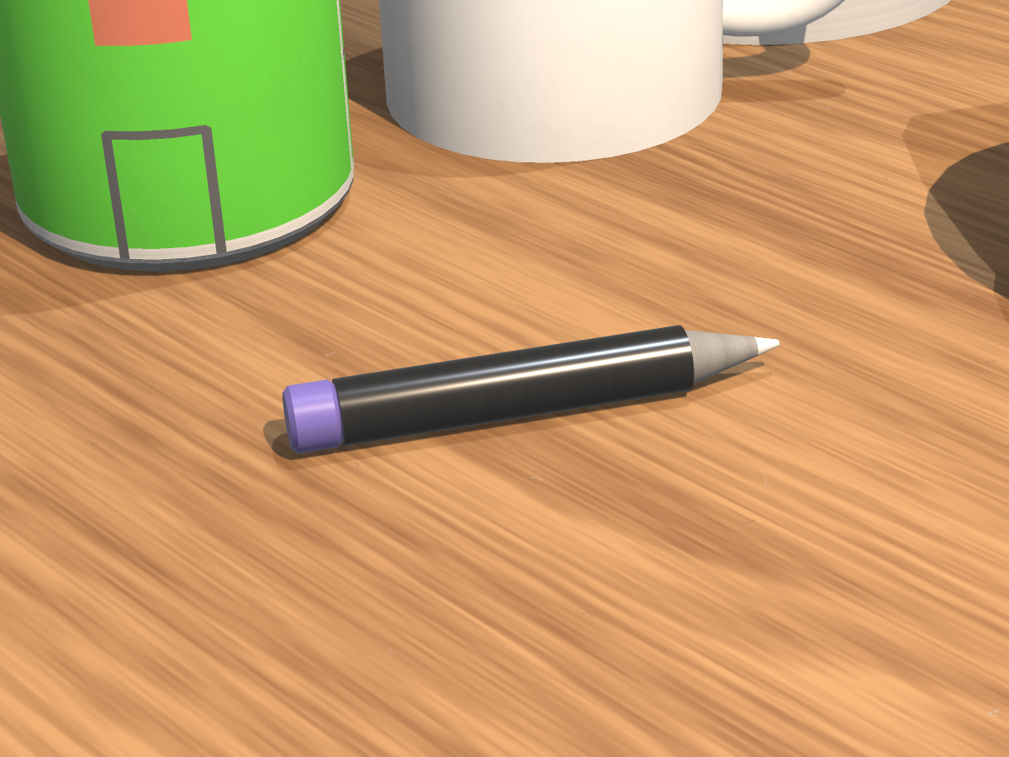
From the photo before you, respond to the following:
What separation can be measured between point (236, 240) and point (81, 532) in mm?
94

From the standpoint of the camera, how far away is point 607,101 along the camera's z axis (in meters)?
0.465

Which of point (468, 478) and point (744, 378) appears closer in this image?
point (468, 478)

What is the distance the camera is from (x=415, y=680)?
31.8 cm

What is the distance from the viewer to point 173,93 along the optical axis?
410 mm

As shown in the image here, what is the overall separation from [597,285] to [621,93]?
0.063 meters

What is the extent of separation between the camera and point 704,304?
41.4cm

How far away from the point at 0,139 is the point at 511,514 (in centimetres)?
20.1

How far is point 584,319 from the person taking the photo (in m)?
0.411

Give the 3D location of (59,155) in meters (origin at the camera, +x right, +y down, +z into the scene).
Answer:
(-0.090, -0.045, 0.422)

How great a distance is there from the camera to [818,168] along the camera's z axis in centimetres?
46.4

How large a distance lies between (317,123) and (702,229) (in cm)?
8.4

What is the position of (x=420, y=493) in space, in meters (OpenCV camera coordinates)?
(-0.014, 0.020, 0.361)

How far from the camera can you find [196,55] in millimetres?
407

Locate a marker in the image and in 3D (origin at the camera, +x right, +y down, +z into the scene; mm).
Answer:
[508,385], at (1, 1, 372)

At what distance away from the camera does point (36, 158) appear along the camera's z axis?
1.401 ft

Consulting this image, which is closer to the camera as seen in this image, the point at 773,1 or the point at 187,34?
the point at 187,34
